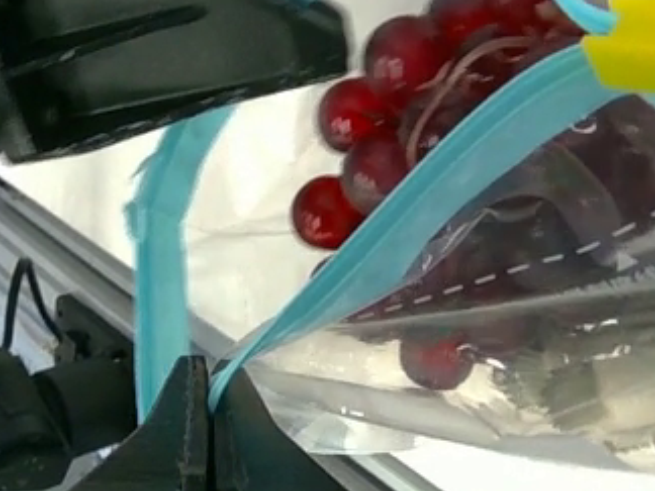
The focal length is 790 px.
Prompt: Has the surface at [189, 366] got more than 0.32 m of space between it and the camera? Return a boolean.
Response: false

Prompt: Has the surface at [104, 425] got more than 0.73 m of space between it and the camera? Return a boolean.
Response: false

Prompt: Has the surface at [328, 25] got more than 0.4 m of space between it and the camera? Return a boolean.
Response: false

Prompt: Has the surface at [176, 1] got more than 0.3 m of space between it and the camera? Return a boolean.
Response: false

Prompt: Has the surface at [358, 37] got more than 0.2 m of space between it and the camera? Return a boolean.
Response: true

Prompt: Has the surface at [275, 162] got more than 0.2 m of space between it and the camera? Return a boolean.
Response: true

